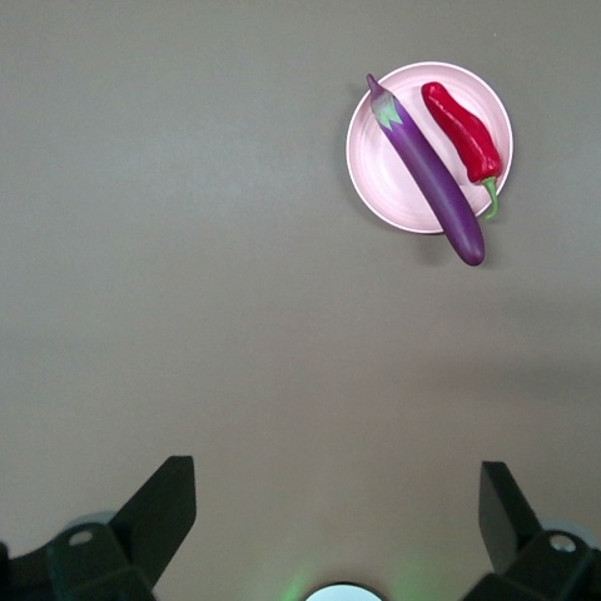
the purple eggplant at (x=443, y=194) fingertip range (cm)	43.9
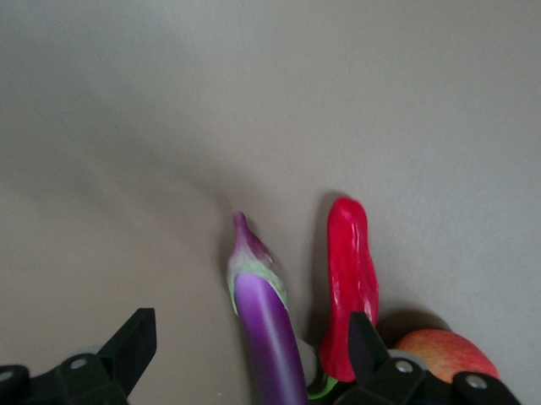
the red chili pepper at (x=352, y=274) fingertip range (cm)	8.7
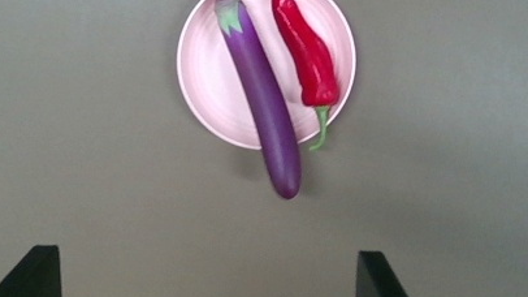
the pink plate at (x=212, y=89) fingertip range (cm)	42.6
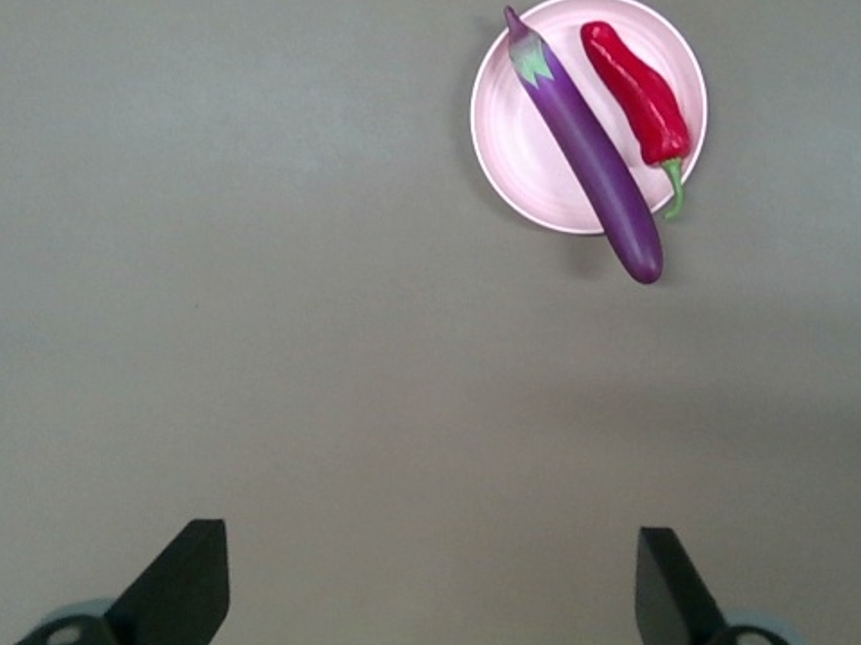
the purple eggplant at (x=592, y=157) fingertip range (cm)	44.5
